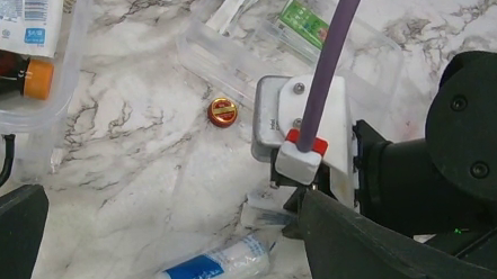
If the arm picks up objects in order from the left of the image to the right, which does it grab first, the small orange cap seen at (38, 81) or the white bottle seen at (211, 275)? The small orange cap.
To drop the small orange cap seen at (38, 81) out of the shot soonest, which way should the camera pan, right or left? Right.
